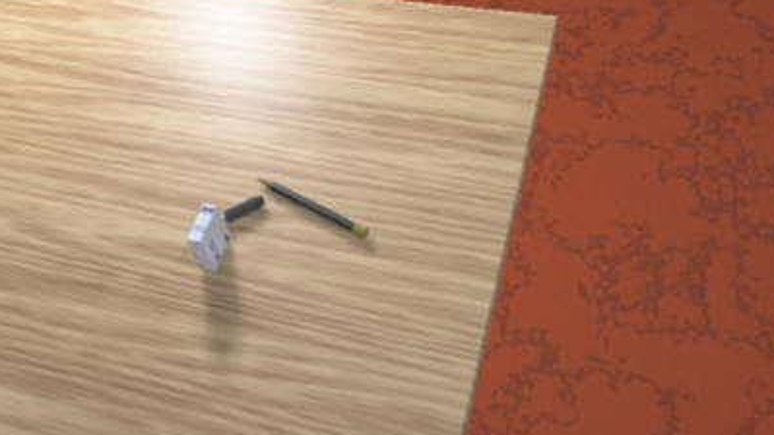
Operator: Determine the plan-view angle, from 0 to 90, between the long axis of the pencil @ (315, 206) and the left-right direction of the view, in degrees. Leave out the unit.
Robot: 33
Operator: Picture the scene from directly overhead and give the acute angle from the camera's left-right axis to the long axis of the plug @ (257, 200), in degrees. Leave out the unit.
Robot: 28
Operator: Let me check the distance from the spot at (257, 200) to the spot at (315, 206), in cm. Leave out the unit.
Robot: 5.9
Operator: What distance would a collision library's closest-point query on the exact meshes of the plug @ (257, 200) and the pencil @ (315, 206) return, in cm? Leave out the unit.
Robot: 1.1
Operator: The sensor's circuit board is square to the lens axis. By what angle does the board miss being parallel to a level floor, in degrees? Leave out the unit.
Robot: 34
